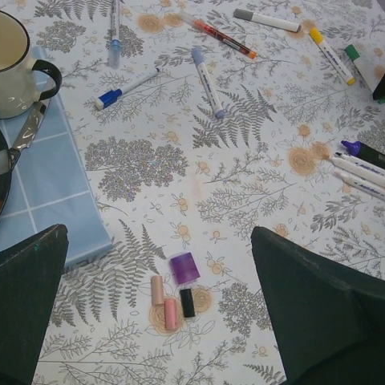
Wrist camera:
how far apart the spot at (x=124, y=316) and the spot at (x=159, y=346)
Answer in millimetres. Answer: approx 48 mm
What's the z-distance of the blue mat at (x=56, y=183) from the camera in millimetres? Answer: Looks like 354 mm.
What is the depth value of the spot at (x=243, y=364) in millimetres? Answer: About 347 mm.
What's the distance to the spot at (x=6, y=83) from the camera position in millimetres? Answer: The camera is 311 mm from the spot at (x=6, y=83).
